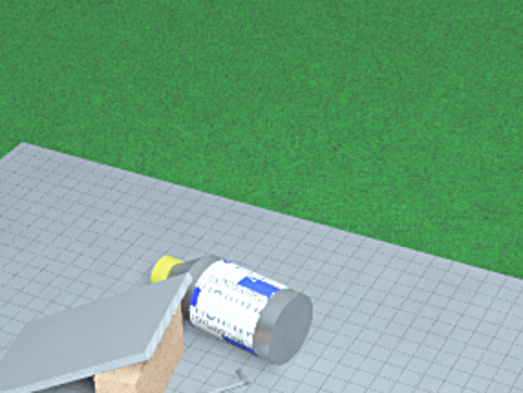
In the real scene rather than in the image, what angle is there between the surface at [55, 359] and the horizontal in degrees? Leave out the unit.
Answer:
28
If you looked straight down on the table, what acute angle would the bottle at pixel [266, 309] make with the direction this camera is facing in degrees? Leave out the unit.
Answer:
52
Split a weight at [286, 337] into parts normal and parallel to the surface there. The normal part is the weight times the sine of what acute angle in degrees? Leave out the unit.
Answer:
0
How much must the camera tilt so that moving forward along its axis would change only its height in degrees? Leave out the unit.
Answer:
56
